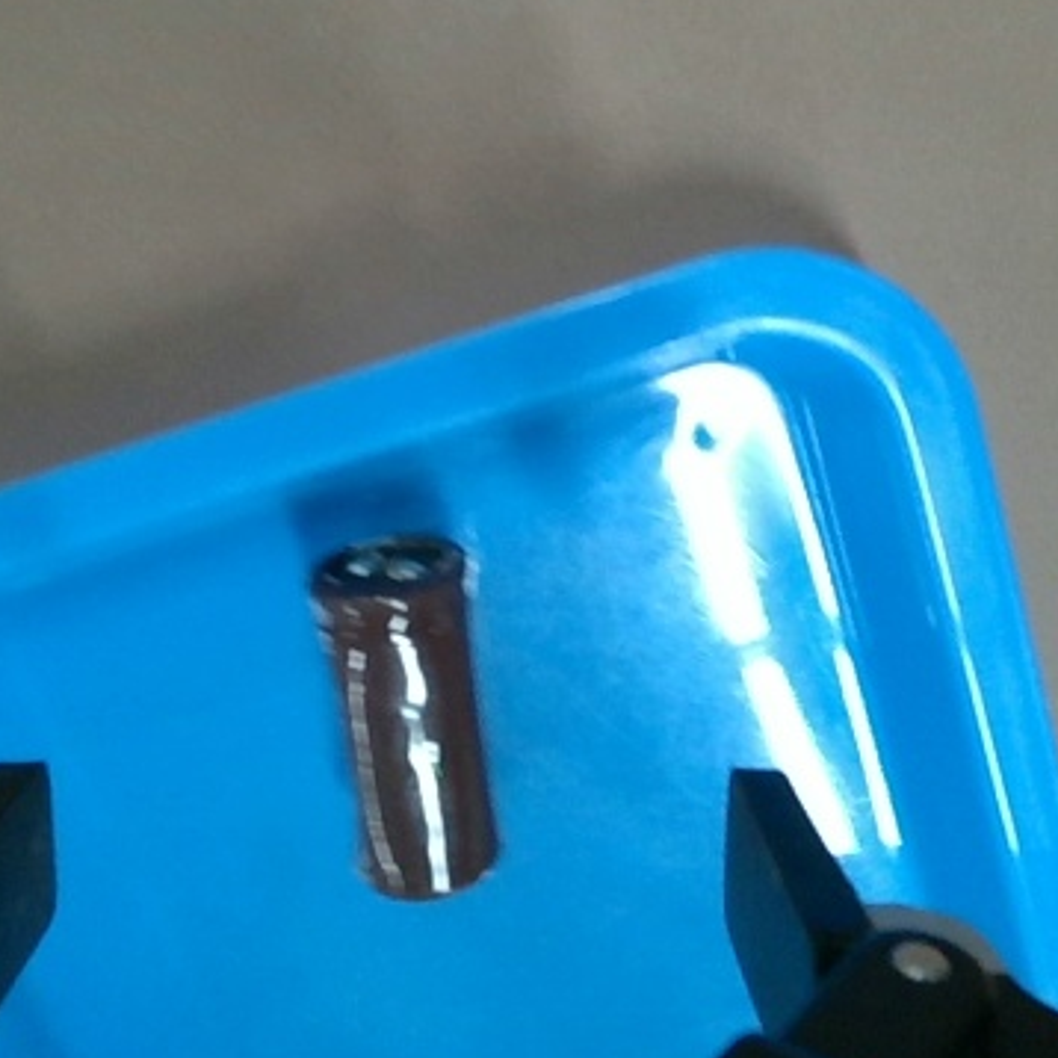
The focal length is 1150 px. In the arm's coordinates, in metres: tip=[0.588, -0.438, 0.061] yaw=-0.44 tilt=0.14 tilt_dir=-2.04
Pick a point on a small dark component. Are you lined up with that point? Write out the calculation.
Small dark component: pixel (388, 598)
Spot straight below the gripper: (403, 699)
Gap right in the picture ≈ -0.002 m
Gap up in the picture ≈ 0.019 m
Picture right, in the arm's axes = (cos(yaw), sin(yaw)) = (cos(-0.44), sin(-0.44)) = (0.905, -0.426)
Picture up, in the arm's axes = (-sin(yaw), cos(yaw)) = (0.426, 0.905)
Move = gap right * picture right + gap up * picture up = -0.002 * (0.905, -0.426) + 0.019 * (0.426, 0.905) = (0.006, 0.018) m
New position = tip + move = (0.588, -0.438) + (0.006, 0.018) = (0.594, -0.420) m
Length of the move = sqrt(0.006^2 + 0.018^2) = 0.019 m
Lined up (within 0.02 m)? 0.019 < 0.02, so yes
